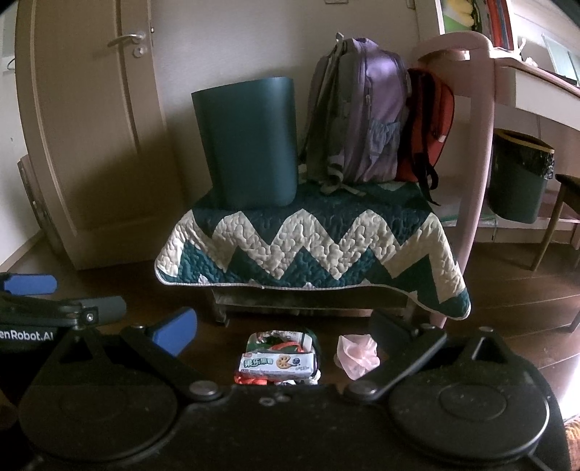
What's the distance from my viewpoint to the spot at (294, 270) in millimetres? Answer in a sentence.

It's 615 millimetres away.

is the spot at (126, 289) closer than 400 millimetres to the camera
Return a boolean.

false

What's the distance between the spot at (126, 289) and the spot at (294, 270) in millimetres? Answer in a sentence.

I get 822 millimetres.

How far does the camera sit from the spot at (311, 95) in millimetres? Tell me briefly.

736 millimetres from the camera.

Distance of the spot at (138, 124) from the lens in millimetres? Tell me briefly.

843 millimetres.

